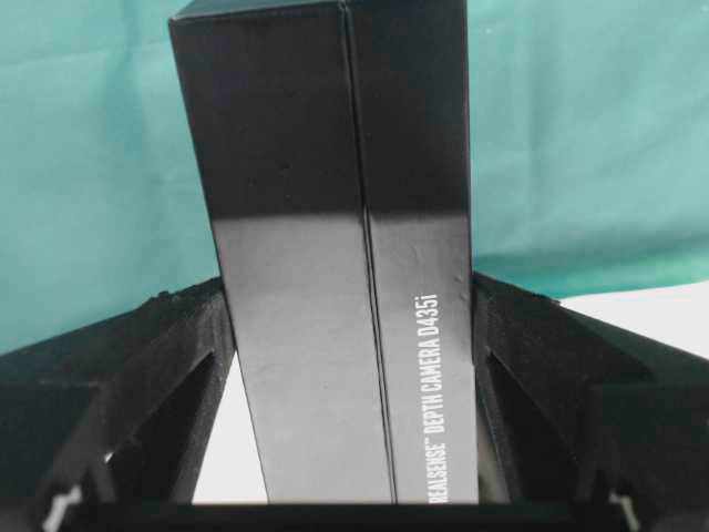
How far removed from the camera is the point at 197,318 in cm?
14.3

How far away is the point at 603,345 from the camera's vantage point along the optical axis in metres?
0.107

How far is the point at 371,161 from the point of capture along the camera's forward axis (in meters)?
0.139

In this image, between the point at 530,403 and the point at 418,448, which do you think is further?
the point at 418,448

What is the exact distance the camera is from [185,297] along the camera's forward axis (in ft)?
0.479

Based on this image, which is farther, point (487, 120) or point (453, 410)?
point (487, 120)

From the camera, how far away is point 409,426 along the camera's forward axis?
0.167 metres

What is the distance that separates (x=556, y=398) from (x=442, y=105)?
0.059 meters

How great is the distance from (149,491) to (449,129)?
0.288 feet

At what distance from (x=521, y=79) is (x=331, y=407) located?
0.375 m

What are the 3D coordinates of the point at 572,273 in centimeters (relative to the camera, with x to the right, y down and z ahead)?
(17.9, 1.0, 55.0)

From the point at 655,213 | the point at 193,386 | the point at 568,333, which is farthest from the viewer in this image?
the point at 655,213

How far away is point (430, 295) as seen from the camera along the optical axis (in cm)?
15.3

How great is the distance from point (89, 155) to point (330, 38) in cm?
38.4

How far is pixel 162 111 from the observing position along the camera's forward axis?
465mm

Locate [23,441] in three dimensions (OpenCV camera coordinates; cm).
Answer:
(-4.1, 2.3, 9.1)

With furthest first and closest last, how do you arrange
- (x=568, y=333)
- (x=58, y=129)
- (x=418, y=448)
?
(x=58, y=129)
(x=418, y=448)
(x=568, y=333)

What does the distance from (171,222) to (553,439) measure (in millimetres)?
410

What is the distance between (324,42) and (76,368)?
0.071 meters

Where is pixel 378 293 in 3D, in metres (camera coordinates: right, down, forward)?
(0.008, 0.007, 0.152)

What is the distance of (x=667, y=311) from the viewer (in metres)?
0.575

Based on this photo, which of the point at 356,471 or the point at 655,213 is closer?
the point at 356,471

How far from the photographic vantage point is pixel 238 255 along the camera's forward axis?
0.148 meters
